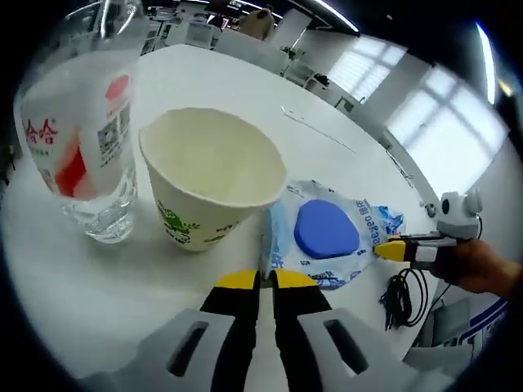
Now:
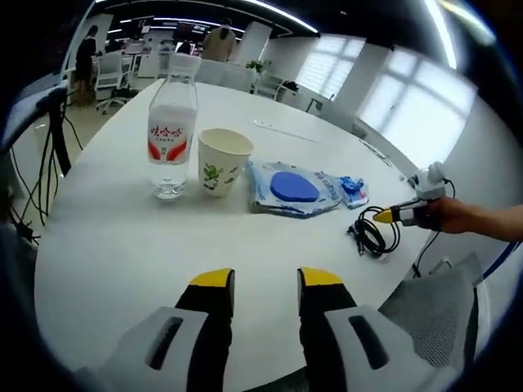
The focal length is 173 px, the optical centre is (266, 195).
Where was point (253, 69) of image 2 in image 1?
[287, 54]
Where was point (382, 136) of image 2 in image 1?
[407, 153]
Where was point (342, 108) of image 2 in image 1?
[372, 114]
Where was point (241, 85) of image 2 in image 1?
[273, 67]
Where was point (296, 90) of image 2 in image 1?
[326, 84]
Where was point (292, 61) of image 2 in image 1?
[326, 55]
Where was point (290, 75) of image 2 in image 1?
[323, 69]
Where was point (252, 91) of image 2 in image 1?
[282, 76]
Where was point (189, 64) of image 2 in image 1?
moved
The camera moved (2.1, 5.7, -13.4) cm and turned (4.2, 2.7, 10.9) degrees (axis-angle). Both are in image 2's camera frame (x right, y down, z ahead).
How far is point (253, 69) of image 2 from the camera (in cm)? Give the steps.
Match in image 1: (287, 54)
Lens distortion: too large to triangulate
Estimated depth ≈ 283.4 cm
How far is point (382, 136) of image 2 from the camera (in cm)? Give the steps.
Match in image 1: (407, 153)
Lens distortion: too large to triangulate
Estimated depth ≈ 217.9 cm
